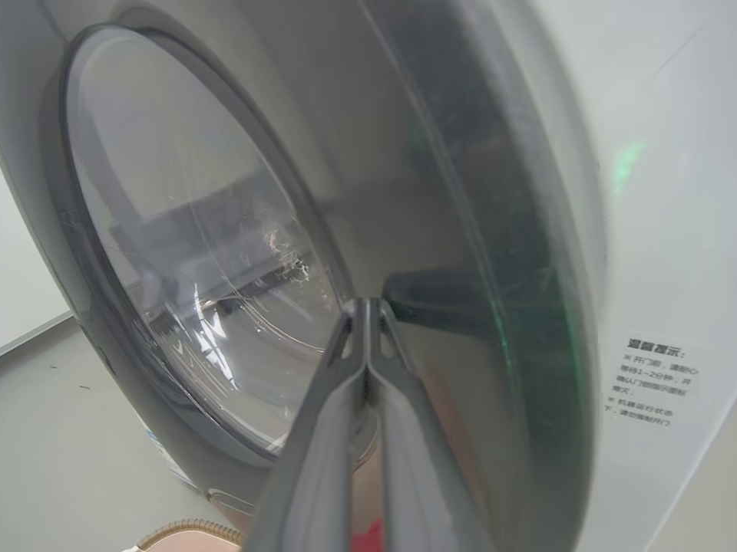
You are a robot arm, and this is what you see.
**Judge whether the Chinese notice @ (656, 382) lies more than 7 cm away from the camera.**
yes

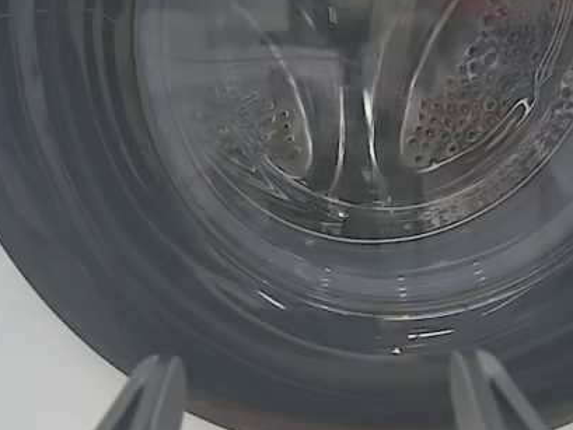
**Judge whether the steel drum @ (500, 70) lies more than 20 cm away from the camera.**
yes

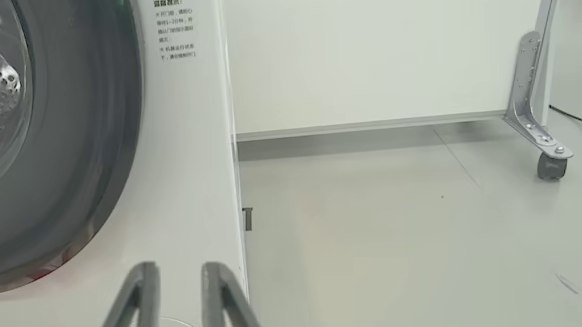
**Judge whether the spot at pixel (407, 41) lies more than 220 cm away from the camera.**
no

